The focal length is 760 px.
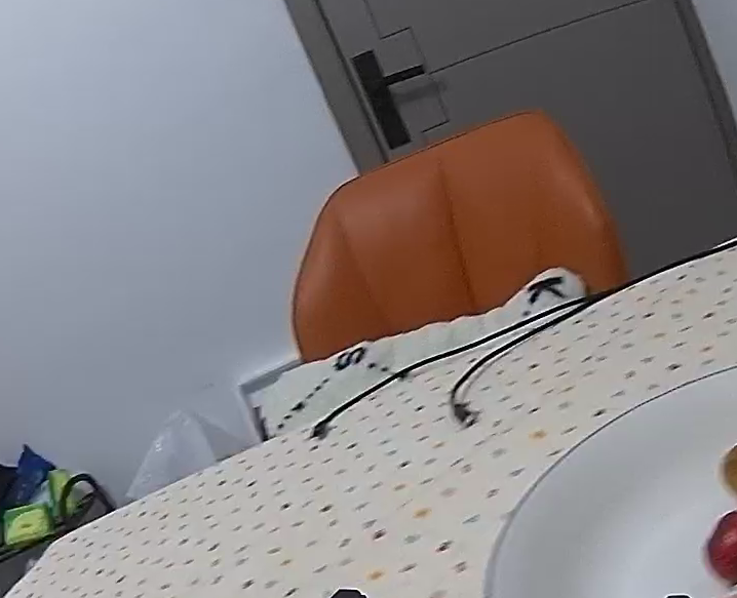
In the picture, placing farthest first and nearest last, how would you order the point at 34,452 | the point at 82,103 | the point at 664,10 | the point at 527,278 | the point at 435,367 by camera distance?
the point at 34,452 > the point at 82,103 > the point at 664,10 > the point at 527,278 > the point at 435,367

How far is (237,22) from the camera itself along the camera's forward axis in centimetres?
173.7

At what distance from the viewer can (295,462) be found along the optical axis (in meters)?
0.573

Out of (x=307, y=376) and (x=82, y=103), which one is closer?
(x=307, y=376)

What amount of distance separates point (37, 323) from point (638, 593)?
76.43 inches

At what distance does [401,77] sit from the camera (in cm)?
173.6

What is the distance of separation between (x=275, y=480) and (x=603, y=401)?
254 mm

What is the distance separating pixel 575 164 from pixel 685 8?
1.057m

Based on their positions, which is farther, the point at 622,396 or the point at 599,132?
the point at 599,132

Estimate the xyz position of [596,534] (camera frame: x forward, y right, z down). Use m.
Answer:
(0.277, 0.087, 0.091)

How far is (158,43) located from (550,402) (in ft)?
5.265

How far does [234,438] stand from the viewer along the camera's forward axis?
1854 millimetres

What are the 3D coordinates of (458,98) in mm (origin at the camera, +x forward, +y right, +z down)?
(1737, 194, -467)

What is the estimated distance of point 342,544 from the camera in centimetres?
40.9

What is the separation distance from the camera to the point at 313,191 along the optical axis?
181.6 cm

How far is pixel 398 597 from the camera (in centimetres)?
33.3

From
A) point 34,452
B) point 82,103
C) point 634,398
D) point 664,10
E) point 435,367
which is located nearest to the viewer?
point 634,398

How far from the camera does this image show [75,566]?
0.587m

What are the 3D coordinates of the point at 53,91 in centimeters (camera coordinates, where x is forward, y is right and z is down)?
(179.2, -80.8, -54.1)

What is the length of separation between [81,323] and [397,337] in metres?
1.217

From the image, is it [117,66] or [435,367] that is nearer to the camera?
[435,367]

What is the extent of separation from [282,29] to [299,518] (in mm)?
1493

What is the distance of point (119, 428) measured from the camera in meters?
1.969
